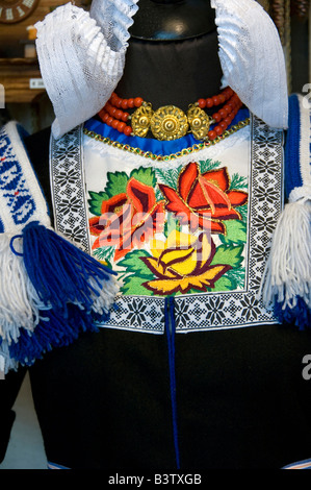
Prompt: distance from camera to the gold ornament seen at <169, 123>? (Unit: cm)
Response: 105.8 cm

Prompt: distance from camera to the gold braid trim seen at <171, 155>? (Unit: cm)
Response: 106.5 cm

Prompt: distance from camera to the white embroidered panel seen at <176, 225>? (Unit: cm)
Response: 104.9 cm

